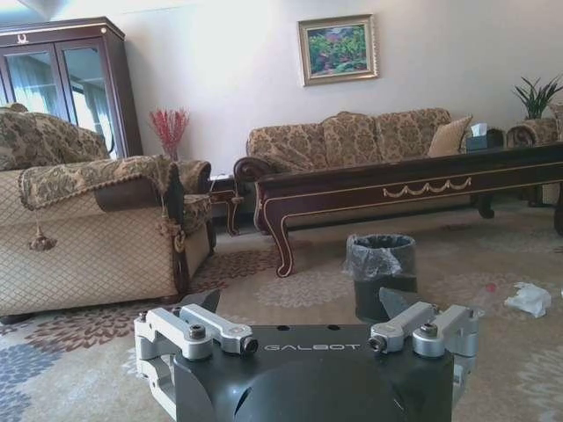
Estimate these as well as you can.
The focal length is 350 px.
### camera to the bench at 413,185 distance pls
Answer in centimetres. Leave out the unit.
173.2

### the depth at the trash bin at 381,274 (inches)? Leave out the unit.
43.6

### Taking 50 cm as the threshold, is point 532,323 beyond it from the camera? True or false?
true

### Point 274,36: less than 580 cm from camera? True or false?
true

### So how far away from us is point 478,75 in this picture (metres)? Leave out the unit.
3.692

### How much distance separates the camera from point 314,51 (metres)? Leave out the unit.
3.589

